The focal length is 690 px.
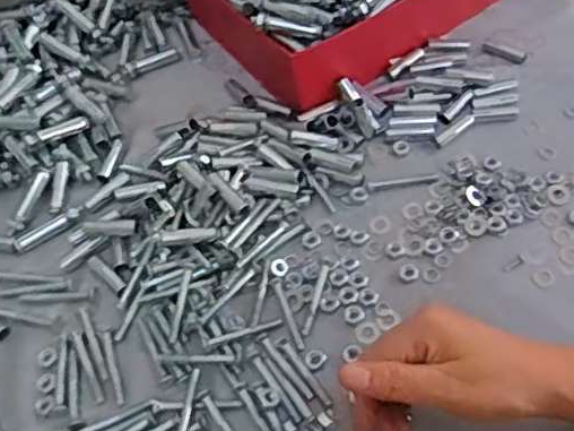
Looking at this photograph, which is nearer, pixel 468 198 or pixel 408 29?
pixel 468 198

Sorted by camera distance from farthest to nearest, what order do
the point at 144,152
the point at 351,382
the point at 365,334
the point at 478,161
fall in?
the point at 144,152 > the point at 478,161 > the point at 365,334 > the point at 351,382

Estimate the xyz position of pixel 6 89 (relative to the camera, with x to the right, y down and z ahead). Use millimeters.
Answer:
(-236, -107, 627)

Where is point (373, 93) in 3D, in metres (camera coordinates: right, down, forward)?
(0.073, -0.104, 0.582)

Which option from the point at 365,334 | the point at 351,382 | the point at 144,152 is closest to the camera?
the point at 351,382

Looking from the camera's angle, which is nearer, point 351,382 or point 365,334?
point 351,382

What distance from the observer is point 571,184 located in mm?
514

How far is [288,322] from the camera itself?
1.599 ft

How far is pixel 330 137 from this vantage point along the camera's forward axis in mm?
556

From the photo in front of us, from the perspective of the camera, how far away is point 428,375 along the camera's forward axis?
358mm

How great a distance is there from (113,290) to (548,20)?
1.453 ft

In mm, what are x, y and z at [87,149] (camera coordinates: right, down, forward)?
(-162, -55, 602)

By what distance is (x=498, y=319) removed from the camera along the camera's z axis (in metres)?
0.468

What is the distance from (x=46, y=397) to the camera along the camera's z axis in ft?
1.603

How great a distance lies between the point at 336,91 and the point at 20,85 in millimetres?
270

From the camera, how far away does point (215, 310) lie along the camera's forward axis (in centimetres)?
49.6

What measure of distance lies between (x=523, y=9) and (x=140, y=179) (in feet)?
1.246

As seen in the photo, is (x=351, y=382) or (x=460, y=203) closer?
(x=351, y=382)

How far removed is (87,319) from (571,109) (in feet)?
1.347

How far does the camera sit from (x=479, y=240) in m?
0.502

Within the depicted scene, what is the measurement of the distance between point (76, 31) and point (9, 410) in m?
0.347

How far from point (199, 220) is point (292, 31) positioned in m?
0.164

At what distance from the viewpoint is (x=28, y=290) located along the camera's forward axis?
1.768 ft
